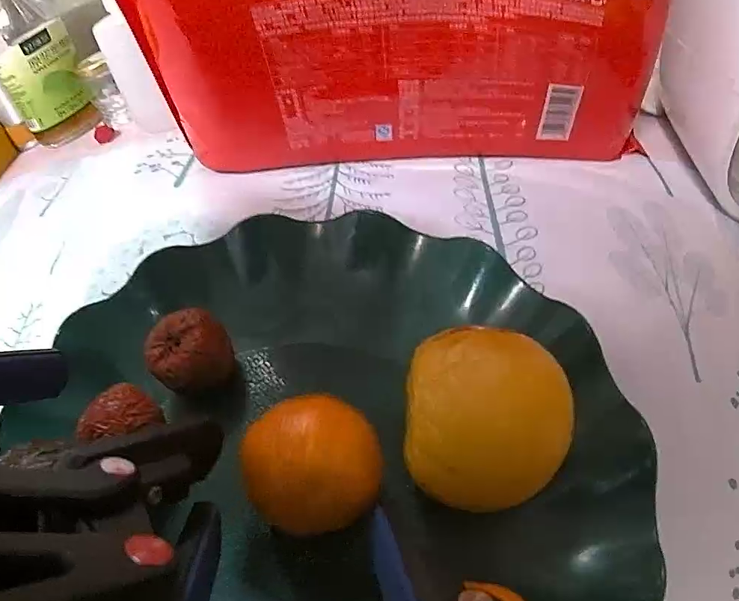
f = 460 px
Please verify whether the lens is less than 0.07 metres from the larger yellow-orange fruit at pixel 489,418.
Nope
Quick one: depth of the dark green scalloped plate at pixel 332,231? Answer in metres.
Maybe 0.187 metres.
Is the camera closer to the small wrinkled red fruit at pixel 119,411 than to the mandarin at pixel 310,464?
Nope
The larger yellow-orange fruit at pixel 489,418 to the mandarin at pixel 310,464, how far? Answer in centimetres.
About 4.6 centimetres, straight-line.
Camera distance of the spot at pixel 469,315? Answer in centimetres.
16.6 centimetres.
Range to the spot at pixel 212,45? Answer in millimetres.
Depth: 182 millimetres.
